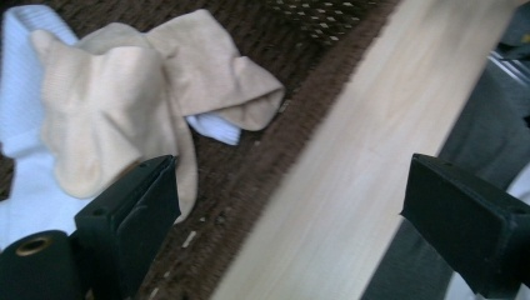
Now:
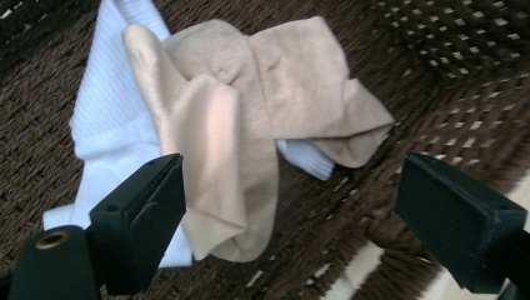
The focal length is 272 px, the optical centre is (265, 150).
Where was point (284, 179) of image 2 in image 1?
[201, 150]
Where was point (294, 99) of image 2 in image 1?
[195, 80]
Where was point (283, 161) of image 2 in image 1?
[196, 134]
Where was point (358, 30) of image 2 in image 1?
[248, 17]
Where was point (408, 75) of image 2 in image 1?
[298, 49]
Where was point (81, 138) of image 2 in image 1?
[7, 138]
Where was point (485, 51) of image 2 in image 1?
[338, 19]
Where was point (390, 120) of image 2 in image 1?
[279, 86]
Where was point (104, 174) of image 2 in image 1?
[37, 169]
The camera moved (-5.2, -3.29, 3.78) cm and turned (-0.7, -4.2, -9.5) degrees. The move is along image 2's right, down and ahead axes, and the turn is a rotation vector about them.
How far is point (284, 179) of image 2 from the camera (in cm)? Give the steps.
Same point in image 1: (201, 150)
Lens distortion: small
Without the rotation = (201, 150) rotated by (0.7, 4.2, 9.5) degrees = (223, 138)
Disparity in x = 223 − 284 = -61 px
Pixels from centre = 223 − 265 = -42 px
Depth = (focal length × move right − pixels from centre × move ahead) ÷ disparity = (272 × (-5.2) − (-42) × 3.78) ÷ (-61) = (-1414.4 − (-158.76)) ÷ (-61) = -1255.64 ÷ (-61) = 20.6 cm
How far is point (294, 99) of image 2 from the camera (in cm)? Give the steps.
Same point in image 1: (195, 80)
Lens distortion: small
Without the rotation = (195, 80) rotated by (0.7, 4.2, 9.5) degrees = (228, 69)
Disparity in x = 228 − 294 = -66 px
Pixels from centre = 228 − 265 = -37 px
Depth = (focal length × move right − pixels from centre × move ahead) ÷ disparity = (272 × (-5.2) − (-37) × 3.78) ÷ (-66) = (-1414.4 − (-139.86)) ÷ (-66) = -1274.54 ÷ (-66) = 19.3 cm
